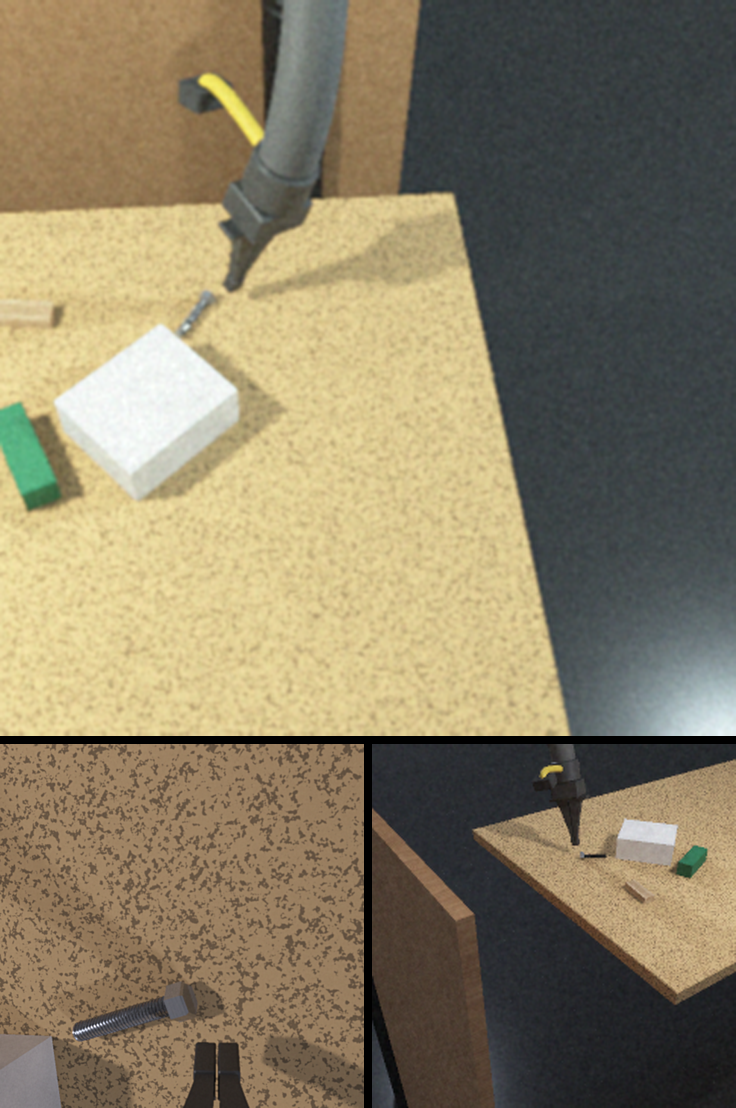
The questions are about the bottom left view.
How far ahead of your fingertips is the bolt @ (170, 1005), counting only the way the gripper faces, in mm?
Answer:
17
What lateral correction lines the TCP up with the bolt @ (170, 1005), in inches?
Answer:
left: 0.8
